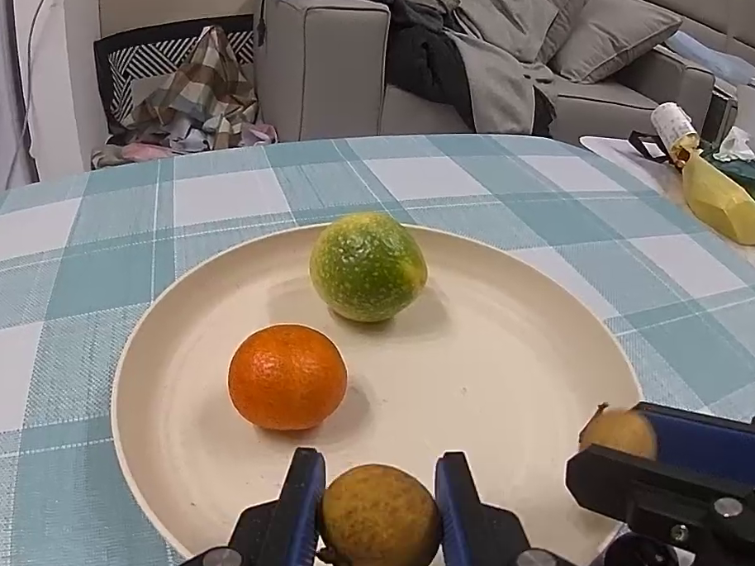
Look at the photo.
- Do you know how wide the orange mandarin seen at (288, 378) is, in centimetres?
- 4 centimetres
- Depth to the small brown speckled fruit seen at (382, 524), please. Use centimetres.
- 10 centimetres
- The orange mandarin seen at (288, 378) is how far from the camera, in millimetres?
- 176 millimetres
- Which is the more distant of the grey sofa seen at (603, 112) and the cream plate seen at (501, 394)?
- the grey sofa
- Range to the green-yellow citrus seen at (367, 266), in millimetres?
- 227 millimetres
